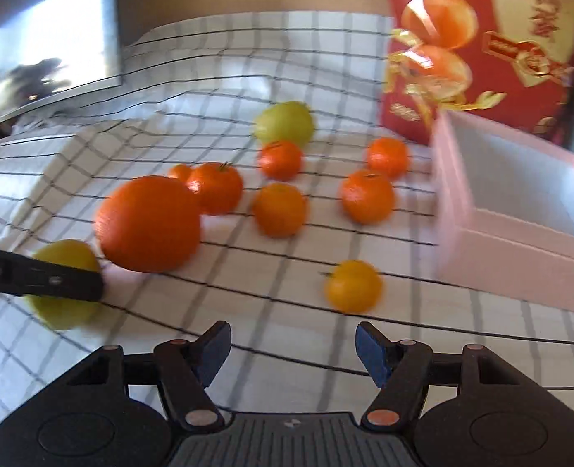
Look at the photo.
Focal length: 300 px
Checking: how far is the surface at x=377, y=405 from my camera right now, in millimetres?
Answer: It's about 59 millimetres away.
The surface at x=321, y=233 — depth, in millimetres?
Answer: It's 244 millimetres away.
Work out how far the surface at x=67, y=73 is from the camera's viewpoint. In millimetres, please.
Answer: Roughly 380 millimetres.
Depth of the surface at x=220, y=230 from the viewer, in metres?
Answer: Estimated at 0.252 metres.
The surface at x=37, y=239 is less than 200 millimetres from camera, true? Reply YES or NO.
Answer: NO
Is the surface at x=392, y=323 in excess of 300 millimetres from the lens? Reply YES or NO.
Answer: NO
